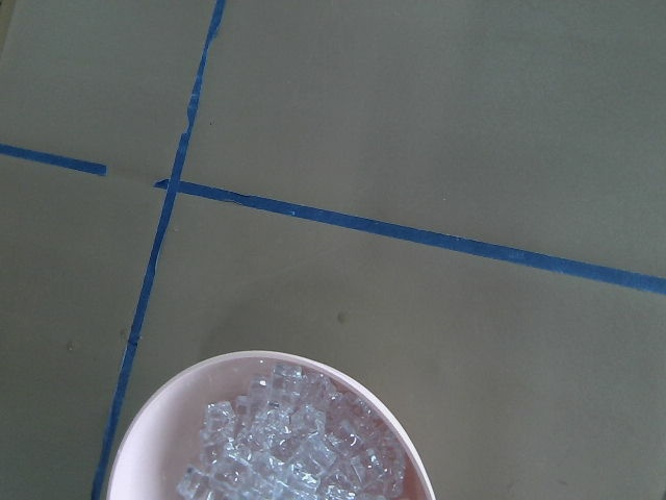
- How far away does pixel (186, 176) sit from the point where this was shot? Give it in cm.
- 41.2 cm
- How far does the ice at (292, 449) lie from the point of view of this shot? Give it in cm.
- 31.9 cm
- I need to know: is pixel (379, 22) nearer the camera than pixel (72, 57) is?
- yep
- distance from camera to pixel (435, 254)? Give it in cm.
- 35.0 cm
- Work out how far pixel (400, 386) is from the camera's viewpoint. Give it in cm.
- 34.8 cm
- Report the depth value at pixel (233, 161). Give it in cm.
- 40.1 cm
